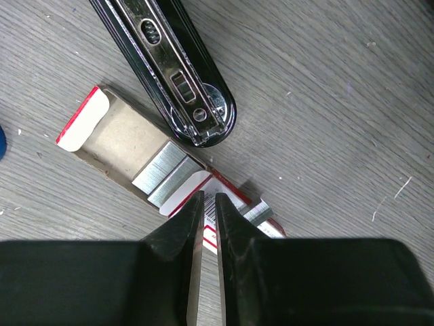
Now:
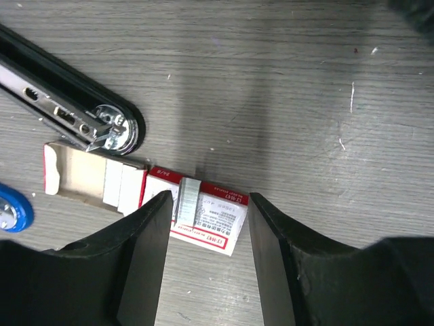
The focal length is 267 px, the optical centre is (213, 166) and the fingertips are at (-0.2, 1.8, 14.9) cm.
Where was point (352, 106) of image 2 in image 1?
[398, 193]
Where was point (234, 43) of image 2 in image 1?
[361, 100]
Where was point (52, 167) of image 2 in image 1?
[91, 119]
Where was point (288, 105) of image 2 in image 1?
[361, 172]
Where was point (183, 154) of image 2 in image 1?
[251, 170]
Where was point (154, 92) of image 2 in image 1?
[264, 99]
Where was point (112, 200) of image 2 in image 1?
[146, 186]
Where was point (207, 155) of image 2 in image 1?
[273, 181]
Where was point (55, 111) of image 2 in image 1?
[174, 73]
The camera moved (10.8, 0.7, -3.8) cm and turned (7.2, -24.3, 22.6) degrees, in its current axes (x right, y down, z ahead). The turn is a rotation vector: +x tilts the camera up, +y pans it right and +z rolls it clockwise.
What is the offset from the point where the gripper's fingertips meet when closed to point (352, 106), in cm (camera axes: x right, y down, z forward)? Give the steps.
Match in image 1: (398, 193)
Lens distortion: small
With the camera's turn undone = (398, 193) rotated by (-7.2, 24.3, -22.6) degrees = (657, 104)
Parallax in x = 657 - 352 = 305 px
Pixels from centre = 657 - 213 = 444 px
Depth = (focal length * move right - pixels from centre * move ahead) / parallax = (267 * 10.8 - 444 * (-3.8)) / 305 = (2883.6 - (-1687.2)) / 305 = 4570.8 / 305 = 15.0 cm
Right of the camera = (x - centre x) * depth / focal length = (352 - 213) * 15.0 / 267 = 7.8 cm
Down from the camera = (y - centre y) * depth / focal length = (106 - 166) * 15.0 / 267 = -3.4 cm
From the fingertips = (right, down, depth) - fingertips = (7.8, -3.4, 15.0) - (-0.2, 1.8, 14.9) = (8.0, -5.2, 0.1) cm
Between the fingers? no
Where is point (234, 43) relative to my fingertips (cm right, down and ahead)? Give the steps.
Match in image 1: (361, 100)
Lens distortion: small
With the camera's turn undone = (361, 100) rotated by (-7.2, 24.3, -22.6) degrees = (500, 19)
Parallax in x = 500 - 234 = 266 px
Pixels from centre = 500 - 213 = 287 px
Depth = (focal length * move right - pixels from centre * move ahead) / parallax = (267 * 10.8 - 287 * (-3.8)) / 266 = (2883.6 - (-1090.6)) / 266 = 3974.2 / 266 = 14.9 cm
Right of the camera = (x - centre x) * depth / focal length = (234 - 213) * 14.9 / 267 = 1.2 cm
Down from the camera = (y - centre y) * depth / focal length = (43 - 166) * 14.9 / 267 = -6.9 cm
From the fingertips = (right, down, depth) - fingertips = (1.2, -6.9, 14.9) - (-0.2, 1.8, 14.9) = (1.4, -8.7, 0.0) cm
Between the fingers? no
